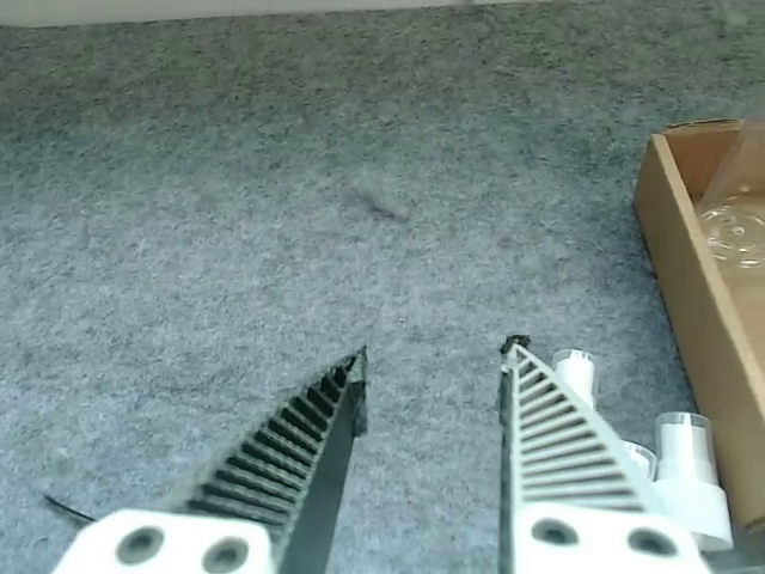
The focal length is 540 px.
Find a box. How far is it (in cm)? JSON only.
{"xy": [715, 305], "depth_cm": 18.4}
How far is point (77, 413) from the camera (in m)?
0.236
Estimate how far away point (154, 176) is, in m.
0.315
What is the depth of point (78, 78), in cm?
38.1
